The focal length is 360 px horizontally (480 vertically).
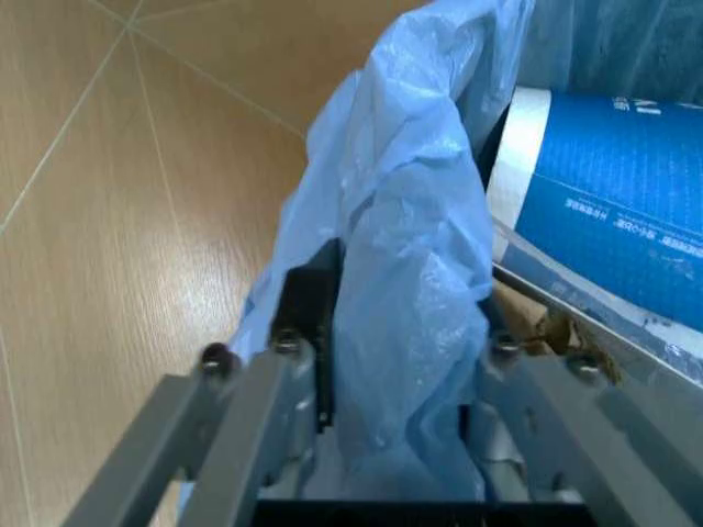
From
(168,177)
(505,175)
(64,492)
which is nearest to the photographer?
(505,175)

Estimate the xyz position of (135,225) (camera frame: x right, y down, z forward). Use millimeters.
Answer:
(-189, -26, 314)

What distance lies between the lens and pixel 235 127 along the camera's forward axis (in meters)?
0.35

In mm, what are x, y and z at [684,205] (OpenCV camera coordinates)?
(116, -15, 124)

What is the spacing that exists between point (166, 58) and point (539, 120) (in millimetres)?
346

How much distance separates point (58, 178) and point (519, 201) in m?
0.36

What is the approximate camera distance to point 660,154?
0.430 ft

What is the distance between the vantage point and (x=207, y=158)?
339mm

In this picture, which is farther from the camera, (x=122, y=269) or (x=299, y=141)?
(x=299, y=141)

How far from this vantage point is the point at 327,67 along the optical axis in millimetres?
385

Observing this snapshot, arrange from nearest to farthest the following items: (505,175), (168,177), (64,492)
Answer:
1. (505,175)
2. (64,492)
3. (168,177)

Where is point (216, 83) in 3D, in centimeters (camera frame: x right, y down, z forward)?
(-13.2, -13.5, 35.5)

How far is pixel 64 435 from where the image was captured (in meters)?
0.27

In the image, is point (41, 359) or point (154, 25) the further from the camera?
point (154, 25)

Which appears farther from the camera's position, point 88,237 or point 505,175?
point 88,237

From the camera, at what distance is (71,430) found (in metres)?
0.27

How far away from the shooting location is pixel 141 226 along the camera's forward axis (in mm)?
315

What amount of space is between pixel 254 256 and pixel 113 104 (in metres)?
0.17

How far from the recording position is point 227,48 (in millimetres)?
366

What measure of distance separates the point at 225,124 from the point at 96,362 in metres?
0.19

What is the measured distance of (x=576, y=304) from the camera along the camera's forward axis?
0.443 feet

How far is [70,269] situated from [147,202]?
0.07m

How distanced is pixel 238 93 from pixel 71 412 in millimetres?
253
